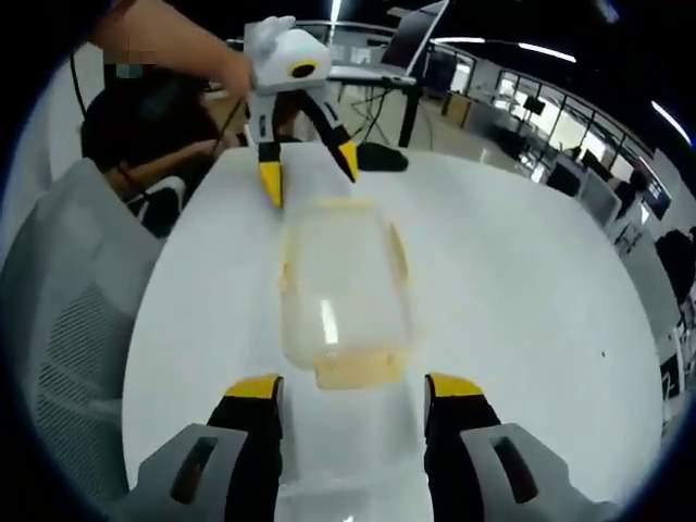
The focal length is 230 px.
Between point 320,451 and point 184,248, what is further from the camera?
point 184,248

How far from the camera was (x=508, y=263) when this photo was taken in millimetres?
253

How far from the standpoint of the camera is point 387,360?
0.165 meters

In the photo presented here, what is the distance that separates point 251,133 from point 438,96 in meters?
5.671

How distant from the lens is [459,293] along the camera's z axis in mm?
214

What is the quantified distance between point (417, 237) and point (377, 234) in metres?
0.047

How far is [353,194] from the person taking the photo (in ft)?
0.982

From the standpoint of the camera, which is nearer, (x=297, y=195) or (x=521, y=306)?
(x=521, y=306)

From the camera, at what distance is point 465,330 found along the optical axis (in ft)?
0.617

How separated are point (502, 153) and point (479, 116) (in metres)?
0.885

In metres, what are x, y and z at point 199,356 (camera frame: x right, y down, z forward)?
(-0.123, 0.072, 0.146)

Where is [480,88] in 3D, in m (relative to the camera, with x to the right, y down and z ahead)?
(2.734, -3.798, 3.198)

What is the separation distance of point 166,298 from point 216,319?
0.068 meters

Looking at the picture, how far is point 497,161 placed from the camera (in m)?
2.737

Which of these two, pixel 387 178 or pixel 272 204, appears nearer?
pixel 272 204

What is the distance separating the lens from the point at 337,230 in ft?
0.820

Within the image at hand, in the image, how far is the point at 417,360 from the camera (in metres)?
0.167

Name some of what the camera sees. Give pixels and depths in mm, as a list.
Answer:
- yellow end latch (353, 371): 158 mm
